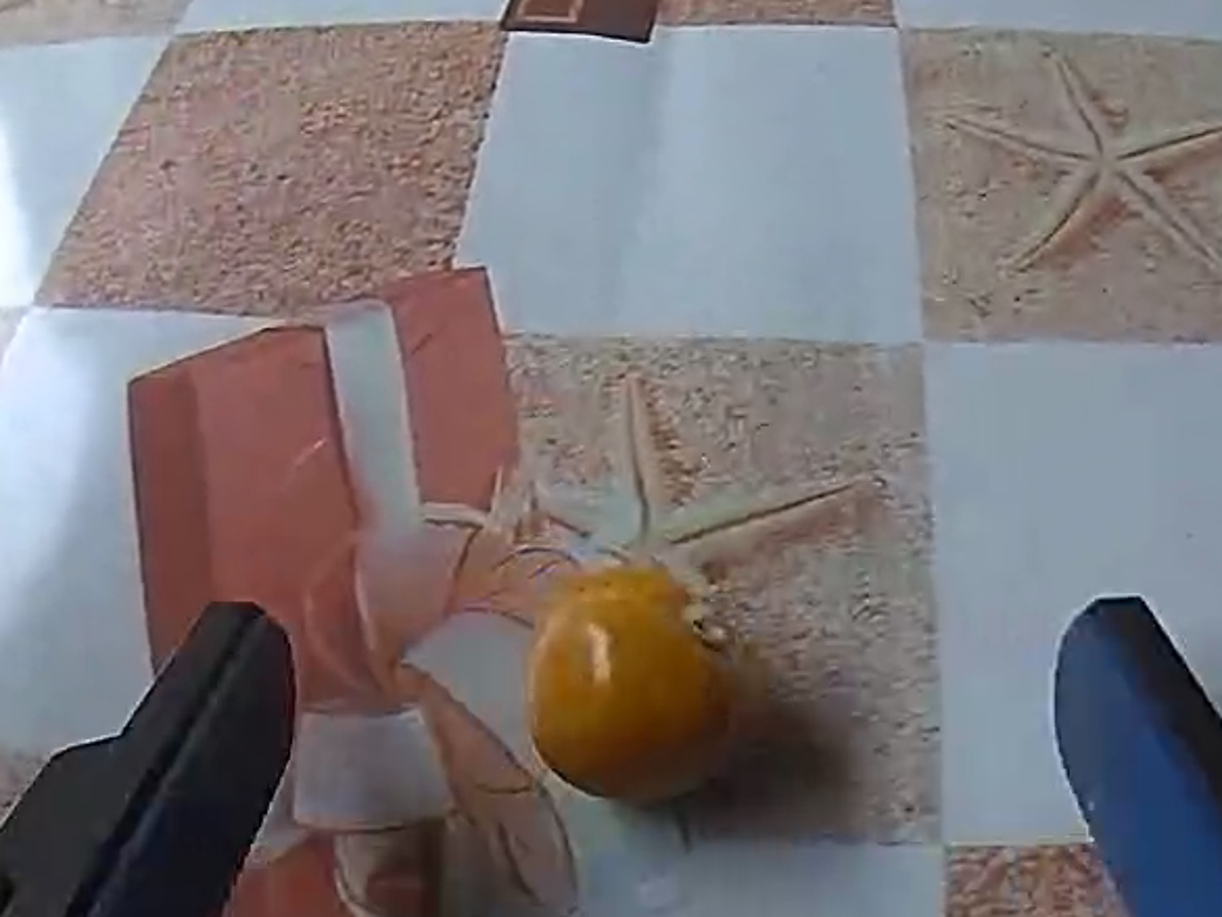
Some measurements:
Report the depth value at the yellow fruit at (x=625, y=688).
114 millimeters
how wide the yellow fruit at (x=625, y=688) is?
20 millimeters
